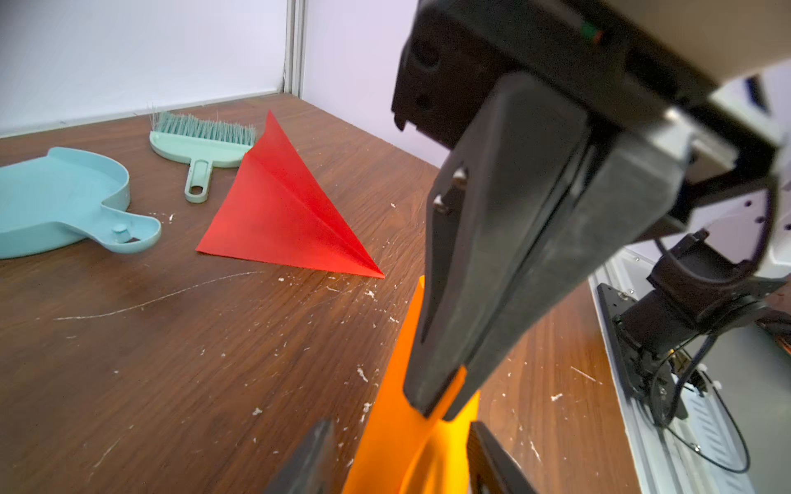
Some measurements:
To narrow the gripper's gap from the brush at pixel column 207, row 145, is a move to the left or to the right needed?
Left

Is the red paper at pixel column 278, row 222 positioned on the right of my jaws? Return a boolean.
False

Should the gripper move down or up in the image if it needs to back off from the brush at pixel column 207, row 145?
Down

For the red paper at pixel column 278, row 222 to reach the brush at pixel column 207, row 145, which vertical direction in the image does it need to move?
Up

